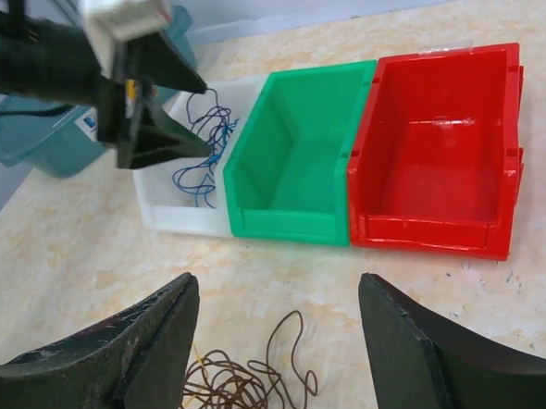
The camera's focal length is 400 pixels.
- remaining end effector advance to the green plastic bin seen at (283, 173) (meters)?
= 0.26
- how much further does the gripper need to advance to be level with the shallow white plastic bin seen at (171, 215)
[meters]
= 0.20
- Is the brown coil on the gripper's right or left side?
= left
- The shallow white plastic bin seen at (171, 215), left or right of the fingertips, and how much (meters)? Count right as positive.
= -0.12
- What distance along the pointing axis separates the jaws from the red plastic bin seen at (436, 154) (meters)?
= 0.23
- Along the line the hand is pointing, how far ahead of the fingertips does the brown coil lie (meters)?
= 0.03
